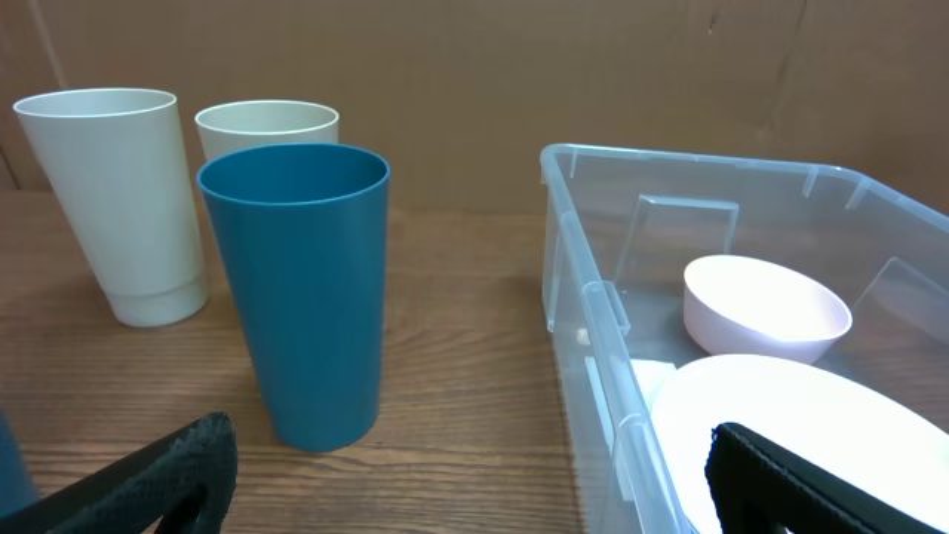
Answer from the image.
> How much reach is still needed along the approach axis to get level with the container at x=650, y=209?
13.2 inches
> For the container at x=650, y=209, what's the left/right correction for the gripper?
6.1 inches right
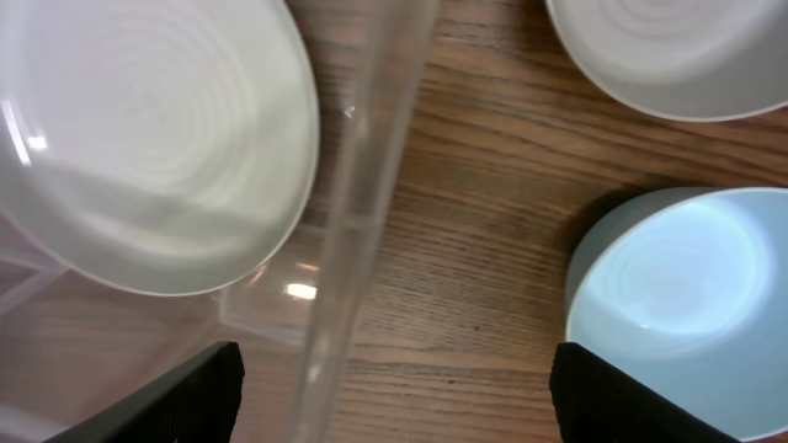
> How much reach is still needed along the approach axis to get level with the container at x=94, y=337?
5.4 inches
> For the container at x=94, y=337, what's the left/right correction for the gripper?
7.9 inches left
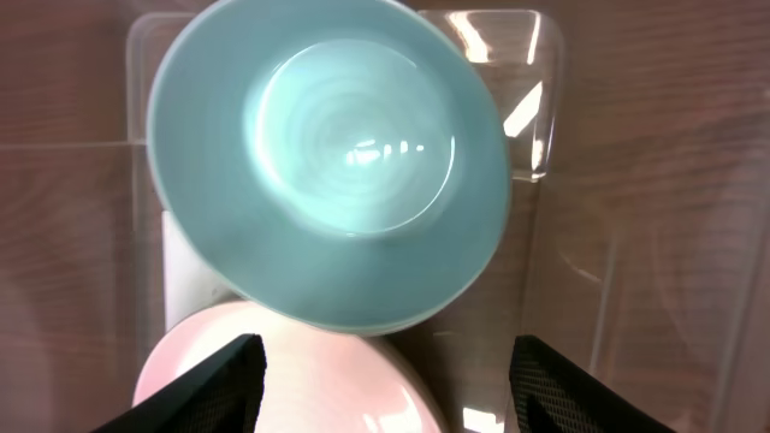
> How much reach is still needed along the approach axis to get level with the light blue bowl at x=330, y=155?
4.2 inches
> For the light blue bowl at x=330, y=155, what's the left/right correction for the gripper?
1.0 inches left
